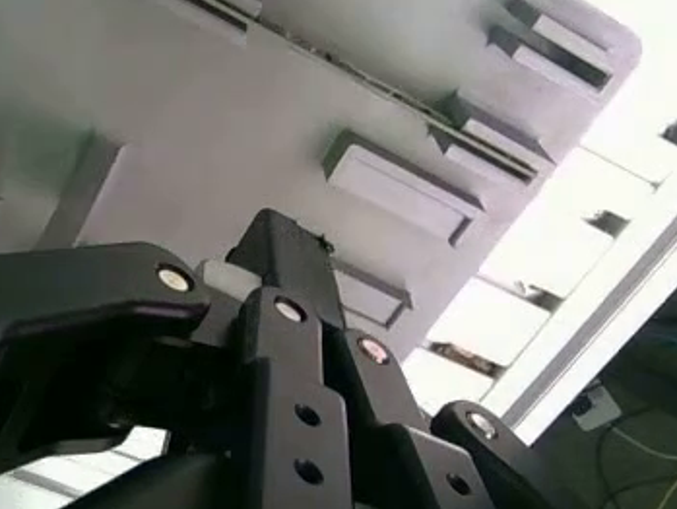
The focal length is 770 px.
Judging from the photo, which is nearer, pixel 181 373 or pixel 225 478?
pixel 225 478

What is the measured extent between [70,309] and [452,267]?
0.230 metres

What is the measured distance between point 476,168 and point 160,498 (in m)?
0.204

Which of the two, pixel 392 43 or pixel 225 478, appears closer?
pixel 225 478

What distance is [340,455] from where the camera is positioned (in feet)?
0.301

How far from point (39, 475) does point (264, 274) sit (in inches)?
10.86

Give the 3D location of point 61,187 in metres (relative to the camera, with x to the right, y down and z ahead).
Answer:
(-0.105, -0.026, 0.281)

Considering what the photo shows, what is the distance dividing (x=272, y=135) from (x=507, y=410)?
0.172 meters

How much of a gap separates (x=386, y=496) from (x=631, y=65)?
22.1cm

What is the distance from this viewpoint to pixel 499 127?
10.59 inches

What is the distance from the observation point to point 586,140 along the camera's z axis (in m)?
0.298

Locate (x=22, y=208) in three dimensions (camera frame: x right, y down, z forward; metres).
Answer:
(-0.121, -0.018, 0.283)

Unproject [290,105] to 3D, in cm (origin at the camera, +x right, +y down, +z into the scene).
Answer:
(-1.8, -5.2, 27.3)

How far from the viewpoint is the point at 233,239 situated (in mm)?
296

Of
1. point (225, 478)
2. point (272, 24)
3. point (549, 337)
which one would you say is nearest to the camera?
point (225, 478)

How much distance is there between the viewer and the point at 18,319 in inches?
3.43

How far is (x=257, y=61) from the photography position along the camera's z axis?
0.264m

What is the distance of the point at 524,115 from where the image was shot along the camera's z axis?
28.3 centimetres

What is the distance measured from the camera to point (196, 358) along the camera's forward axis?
0.113 m

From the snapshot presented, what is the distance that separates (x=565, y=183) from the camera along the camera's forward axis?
1.004ft

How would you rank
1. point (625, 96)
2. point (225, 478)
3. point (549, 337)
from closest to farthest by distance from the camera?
1. point (225, 478)
2. point (625, 96)
3. point (549, 337)

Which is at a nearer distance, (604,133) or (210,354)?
(210,354)
